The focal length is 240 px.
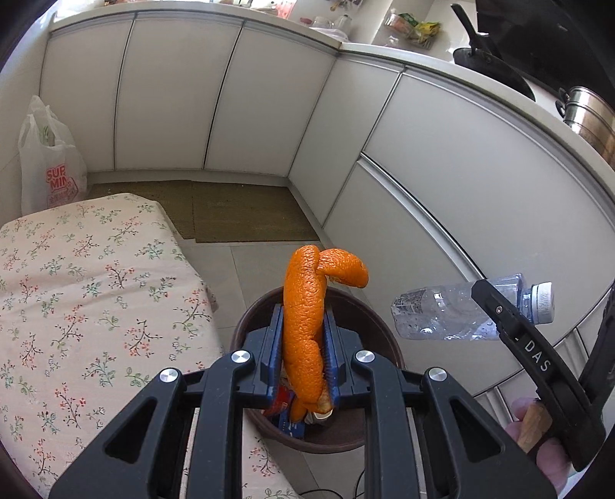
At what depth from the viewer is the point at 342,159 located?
75.7cm

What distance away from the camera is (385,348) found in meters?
0.356

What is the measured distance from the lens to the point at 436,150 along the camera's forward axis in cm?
45.6

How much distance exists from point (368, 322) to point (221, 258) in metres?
0.518

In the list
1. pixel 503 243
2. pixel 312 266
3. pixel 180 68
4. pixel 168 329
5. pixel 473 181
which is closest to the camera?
pixel 312 266

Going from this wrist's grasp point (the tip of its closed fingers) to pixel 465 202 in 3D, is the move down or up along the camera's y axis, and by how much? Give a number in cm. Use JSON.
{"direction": "up", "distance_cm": 14.5}

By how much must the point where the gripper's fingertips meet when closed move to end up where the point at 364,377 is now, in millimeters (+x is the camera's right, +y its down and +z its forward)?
(21, 7, -60)

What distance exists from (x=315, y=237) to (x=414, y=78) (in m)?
0.711

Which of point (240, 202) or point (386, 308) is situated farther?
point (240, 202)

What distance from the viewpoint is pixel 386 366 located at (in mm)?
71

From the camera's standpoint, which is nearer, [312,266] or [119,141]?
[312,266]

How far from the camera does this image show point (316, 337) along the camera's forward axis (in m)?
0.097

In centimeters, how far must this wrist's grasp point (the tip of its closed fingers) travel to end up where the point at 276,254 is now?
70.5

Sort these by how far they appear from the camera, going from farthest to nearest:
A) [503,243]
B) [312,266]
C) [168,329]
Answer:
[503,243] → [168,329] → [312,266]

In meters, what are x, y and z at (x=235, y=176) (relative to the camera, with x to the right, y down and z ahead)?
(-0.311, -0.353, 1.013)

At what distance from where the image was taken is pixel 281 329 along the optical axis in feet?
0.317

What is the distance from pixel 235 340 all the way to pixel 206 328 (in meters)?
0.056

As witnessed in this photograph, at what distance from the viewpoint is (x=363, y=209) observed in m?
0.690

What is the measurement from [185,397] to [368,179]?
2.290 ft

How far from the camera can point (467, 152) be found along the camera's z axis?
0.387 meters

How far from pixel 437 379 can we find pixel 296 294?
70 millimetres

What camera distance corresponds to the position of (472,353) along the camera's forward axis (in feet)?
1.265

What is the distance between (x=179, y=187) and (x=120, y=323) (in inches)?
31.65

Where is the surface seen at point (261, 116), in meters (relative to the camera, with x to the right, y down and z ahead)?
(-0.168, -0.554, 0.826)

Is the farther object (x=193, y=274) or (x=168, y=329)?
(x=193, y=274)

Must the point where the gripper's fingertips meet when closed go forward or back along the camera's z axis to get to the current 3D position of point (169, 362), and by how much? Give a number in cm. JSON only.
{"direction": "forward", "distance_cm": 10.6}

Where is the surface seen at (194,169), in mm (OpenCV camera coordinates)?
(-461, -361, 887)
